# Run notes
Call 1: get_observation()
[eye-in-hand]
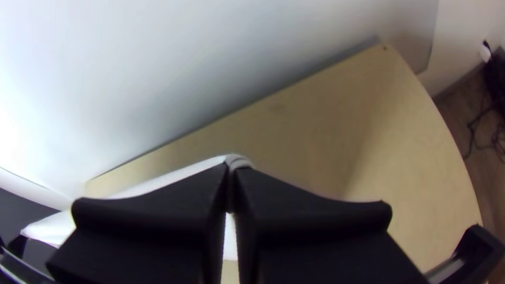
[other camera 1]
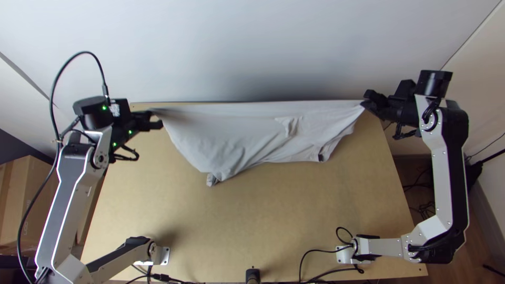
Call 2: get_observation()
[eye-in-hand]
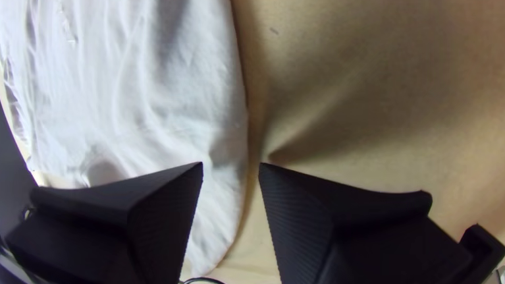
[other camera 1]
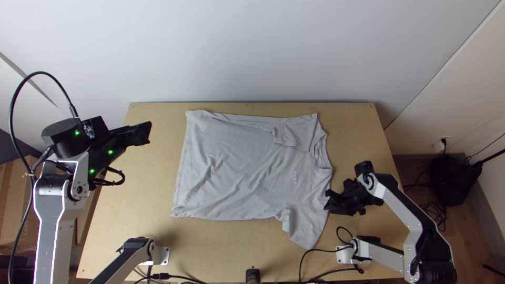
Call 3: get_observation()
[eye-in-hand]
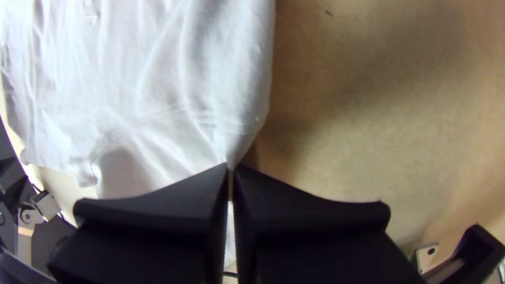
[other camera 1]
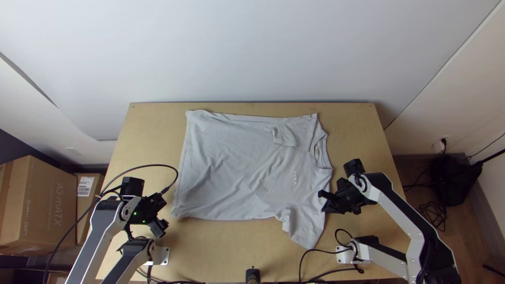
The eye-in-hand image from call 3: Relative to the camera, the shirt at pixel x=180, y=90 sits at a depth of 12.0 cm.
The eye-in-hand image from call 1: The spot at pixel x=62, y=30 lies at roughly 25.8 cm from the camera.
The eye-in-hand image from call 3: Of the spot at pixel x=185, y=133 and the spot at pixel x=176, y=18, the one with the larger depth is the spot at pixel x=185, y=133.
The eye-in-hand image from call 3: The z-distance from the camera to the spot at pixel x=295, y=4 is 8.7 cm.
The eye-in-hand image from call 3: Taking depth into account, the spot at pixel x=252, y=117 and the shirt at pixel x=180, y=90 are 4.4 cm apart.
